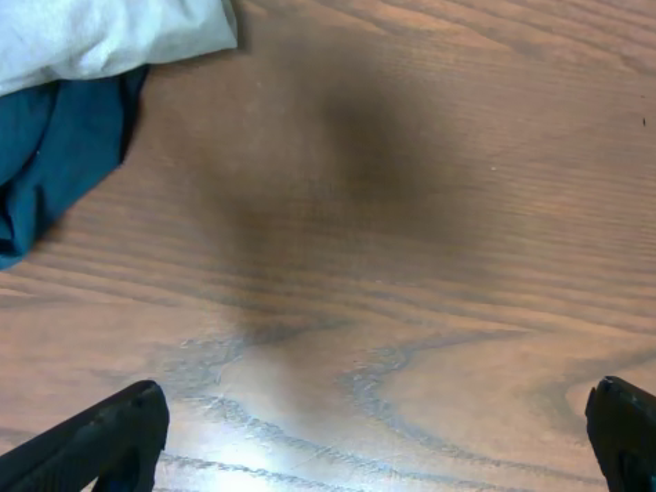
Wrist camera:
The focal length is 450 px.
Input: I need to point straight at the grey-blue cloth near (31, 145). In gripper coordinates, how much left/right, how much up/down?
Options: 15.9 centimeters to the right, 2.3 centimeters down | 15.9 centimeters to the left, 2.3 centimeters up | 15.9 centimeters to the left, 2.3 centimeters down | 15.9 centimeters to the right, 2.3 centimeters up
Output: 15.9 centimeters to the left, 2.3 centimeters up
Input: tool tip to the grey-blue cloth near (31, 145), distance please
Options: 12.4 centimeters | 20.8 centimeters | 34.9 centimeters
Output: 20.8 centimeters
